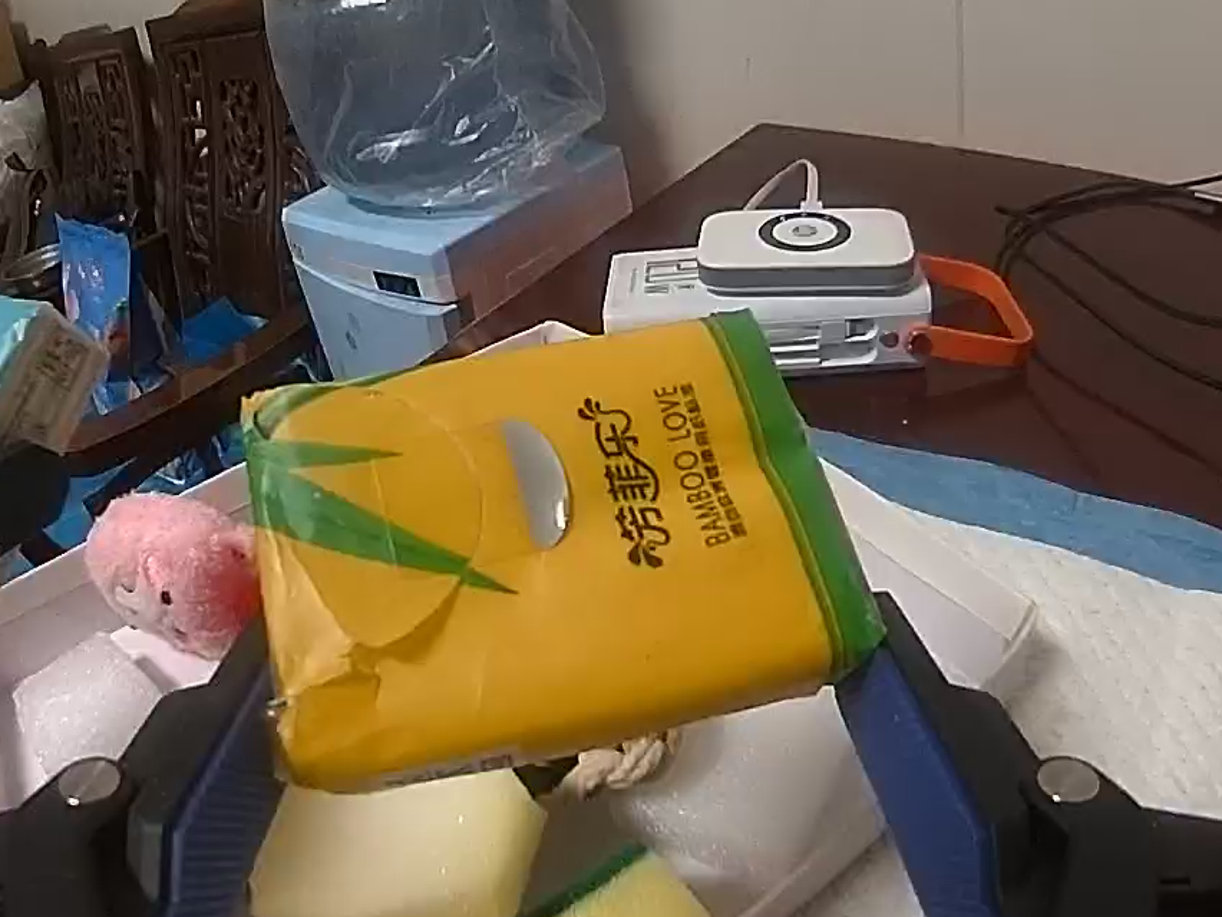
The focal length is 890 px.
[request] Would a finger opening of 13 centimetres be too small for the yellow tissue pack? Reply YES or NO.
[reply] NO
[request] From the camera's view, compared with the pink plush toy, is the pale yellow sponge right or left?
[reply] right
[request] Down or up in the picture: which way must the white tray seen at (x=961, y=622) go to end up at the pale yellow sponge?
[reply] down
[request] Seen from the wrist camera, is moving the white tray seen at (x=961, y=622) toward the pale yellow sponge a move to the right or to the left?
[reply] left
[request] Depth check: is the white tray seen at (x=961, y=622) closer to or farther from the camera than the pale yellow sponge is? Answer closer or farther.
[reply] farther
